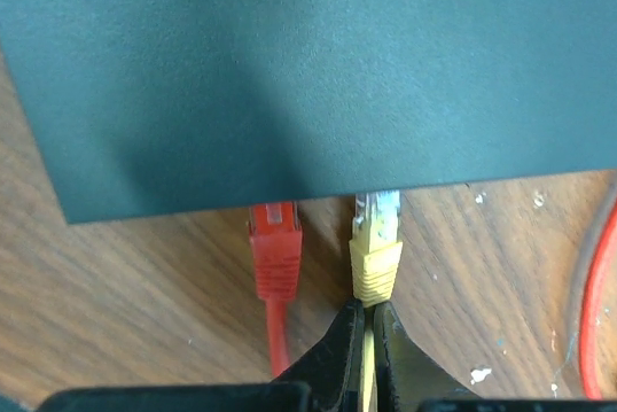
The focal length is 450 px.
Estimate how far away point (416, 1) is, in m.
0.09
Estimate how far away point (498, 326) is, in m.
0.17
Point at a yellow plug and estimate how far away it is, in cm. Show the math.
Location: (375, 245)
Edge pixels: (350, 249), (400, 249)
Size in pixels = 400 - 350 = 50 px
Actual size ≈ 1.4 cm
Distance = focal length * actual size / size in pixels = 450 * 1.4 / 50 = 12.6 cm
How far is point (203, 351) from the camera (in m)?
0.15
